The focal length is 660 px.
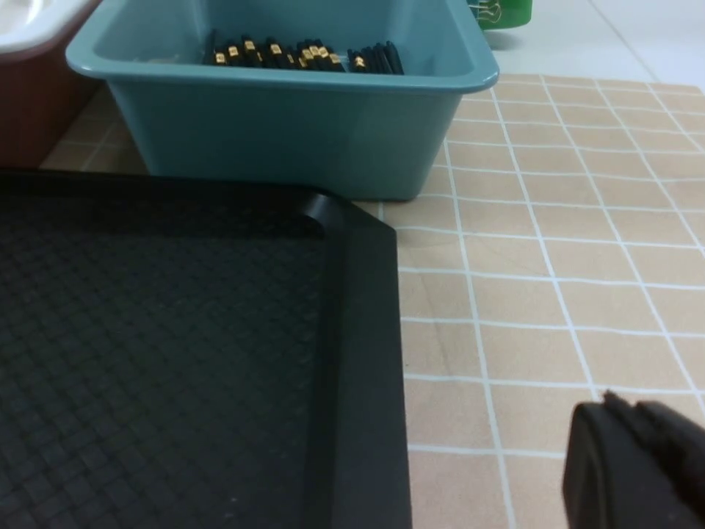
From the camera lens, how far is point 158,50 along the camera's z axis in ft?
1.54

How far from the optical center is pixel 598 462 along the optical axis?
3.57 inches

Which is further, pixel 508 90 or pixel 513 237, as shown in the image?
pixel 508 90

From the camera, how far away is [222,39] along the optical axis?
61.2cm

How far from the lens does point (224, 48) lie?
0.60m

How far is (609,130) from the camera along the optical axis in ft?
1.75

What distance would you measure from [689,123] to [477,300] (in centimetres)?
31.5

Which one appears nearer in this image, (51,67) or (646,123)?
(51,67)

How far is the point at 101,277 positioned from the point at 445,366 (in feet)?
0.61

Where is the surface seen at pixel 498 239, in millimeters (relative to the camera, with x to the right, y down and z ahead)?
(89, -16, 405)

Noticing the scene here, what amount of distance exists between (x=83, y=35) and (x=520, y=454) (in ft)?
1.04

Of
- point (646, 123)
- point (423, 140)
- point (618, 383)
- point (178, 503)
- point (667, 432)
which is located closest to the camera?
point (667, 432)

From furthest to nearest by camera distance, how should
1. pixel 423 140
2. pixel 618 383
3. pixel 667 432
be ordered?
pixel 423 140
pixel 618 383
pixel 667 432

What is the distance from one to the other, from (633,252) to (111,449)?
1.012ft

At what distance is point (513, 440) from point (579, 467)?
202 millimetres

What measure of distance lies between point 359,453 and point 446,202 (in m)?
0.23

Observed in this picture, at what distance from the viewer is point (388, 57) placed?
580mm

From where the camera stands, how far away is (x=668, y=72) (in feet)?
2.10

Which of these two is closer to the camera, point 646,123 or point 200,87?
point 200,87

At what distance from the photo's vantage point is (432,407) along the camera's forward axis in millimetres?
300

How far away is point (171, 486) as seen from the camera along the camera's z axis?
25.9 cm

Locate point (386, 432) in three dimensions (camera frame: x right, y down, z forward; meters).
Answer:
(0.013, 0.063, 0.249)

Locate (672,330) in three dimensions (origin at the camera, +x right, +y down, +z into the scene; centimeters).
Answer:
(16.8, 3.5, 34.6)
